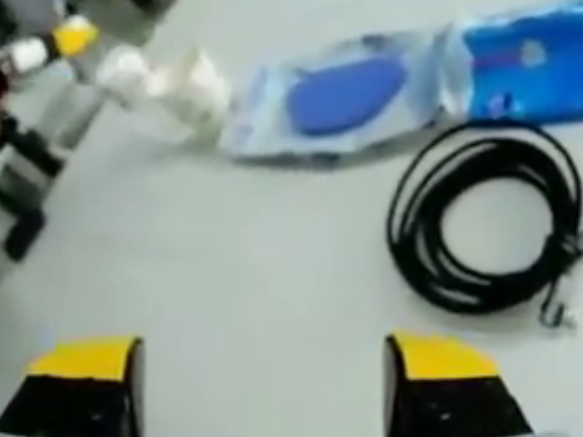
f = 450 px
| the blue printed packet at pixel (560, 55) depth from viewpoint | 9 inches |
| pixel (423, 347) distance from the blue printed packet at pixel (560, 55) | 9 inches |
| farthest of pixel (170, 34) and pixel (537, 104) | Pixel (170, 34) |
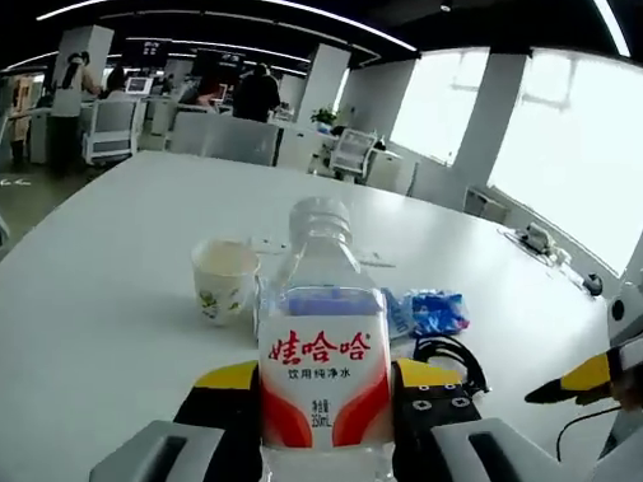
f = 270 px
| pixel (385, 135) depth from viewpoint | 174 inches |
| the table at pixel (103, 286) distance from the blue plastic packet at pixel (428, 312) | 19 inches |
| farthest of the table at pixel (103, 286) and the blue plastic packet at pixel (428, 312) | The blue plastic packet |
